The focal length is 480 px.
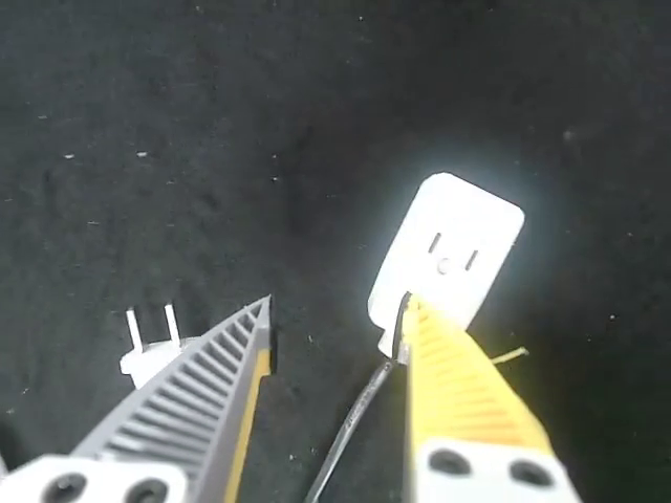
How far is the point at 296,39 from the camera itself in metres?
0.17

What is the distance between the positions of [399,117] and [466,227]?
0.04 metres

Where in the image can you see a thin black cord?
[346,430]

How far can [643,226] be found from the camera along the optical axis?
0.16 metres

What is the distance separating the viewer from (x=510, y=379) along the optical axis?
6.34 inches

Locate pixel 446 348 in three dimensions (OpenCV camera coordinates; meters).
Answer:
(0.027, 0.023, 0.107)

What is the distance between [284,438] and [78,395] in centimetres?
7.4

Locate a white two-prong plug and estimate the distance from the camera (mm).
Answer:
(148, 347), 167 mm

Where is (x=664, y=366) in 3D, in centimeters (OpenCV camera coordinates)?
(11.2, 4.0, 15.7)

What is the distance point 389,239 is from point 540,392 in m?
0.07

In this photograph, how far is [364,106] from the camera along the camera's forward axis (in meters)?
0.16

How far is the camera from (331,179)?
0.17 metres

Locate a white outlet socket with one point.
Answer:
(451,246)

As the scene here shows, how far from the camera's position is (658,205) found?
15.7 centimetres

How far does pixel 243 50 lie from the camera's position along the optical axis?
166mm

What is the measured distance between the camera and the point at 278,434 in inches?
6.52

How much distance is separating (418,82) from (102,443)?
14.0 cm
